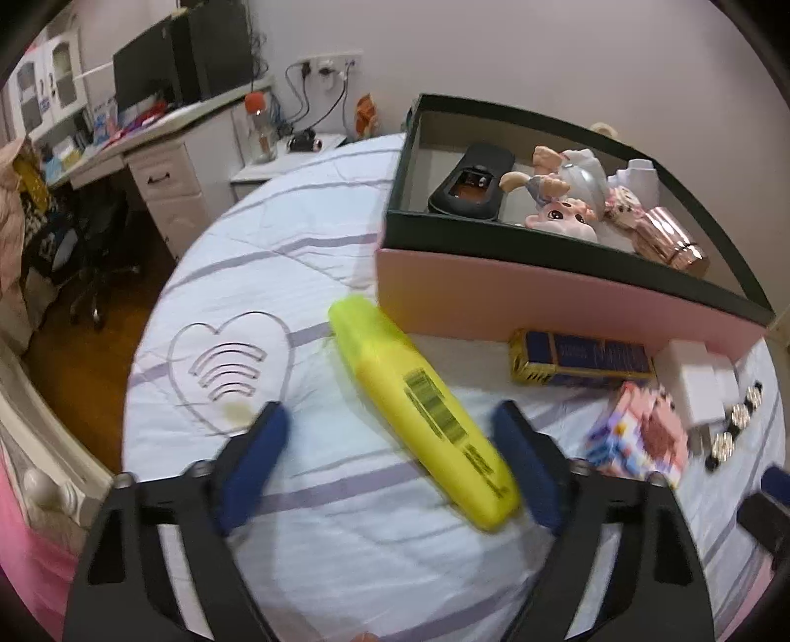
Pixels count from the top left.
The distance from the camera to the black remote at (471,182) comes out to 20.1 cm.
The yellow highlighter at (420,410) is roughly 2.5 cm across.
